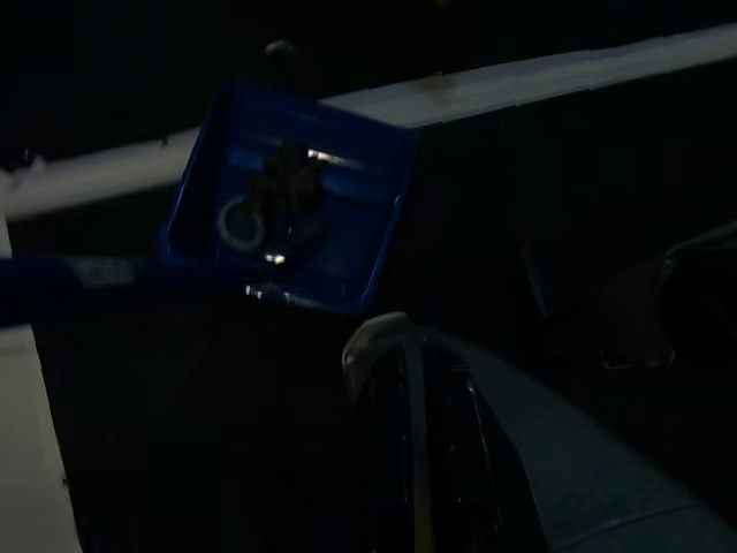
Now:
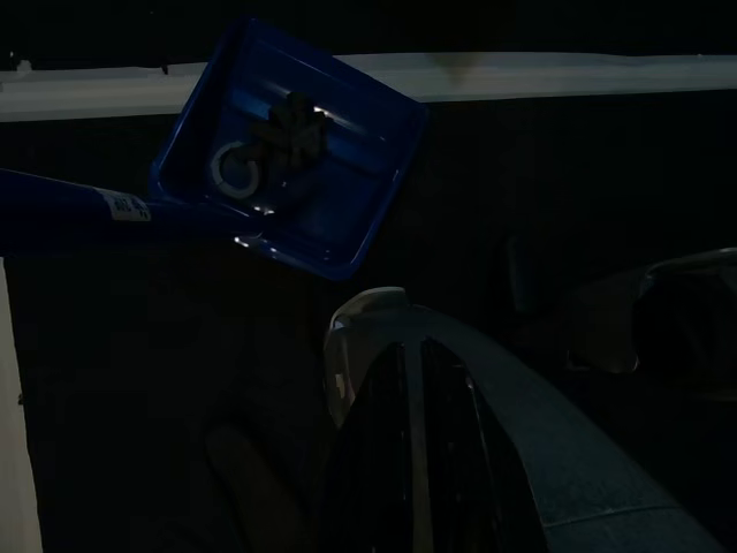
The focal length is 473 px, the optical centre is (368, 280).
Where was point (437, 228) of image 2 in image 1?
[447, 248]
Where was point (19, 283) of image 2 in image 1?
[54, 366]
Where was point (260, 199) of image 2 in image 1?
[270, 248]
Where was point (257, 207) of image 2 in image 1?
[269, 256]
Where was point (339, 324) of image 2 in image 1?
[350, 358]
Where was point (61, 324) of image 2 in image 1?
[97, 399]
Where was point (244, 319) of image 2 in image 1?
[272, 369]
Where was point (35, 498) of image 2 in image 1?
out of view
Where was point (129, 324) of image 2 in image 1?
[161, 390]
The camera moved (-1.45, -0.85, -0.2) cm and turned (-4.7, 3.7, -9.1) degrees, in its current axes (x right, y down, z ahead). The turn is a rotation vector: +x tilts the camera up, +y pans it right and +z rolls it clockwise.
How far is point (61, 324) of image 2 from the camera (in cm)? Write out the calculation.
Same point in image 1: (97, 399)
Lens distortion: small
Corrected for the turn = (97, 399) rotated by (4.7, -3.7, 9.1) degrees = (46, 315)
Disparity in x = 46 - 61 = -15 px
Pixels from centre = 46 - 368 = -322 px
Depth = (focal length * move right - pixels from centre * move ahead) / disparity = (473 * (-1.45) - (-322) * (-0.2)) / (-15) = (-685.85 - 64.4) / (-15) = -750.25 / (-15) = 50.0 cm
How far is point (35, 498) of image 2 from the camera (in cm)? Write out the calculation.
Same point in image 1: out of view, so can't triangulate
Depth ≈ 51.9 cm
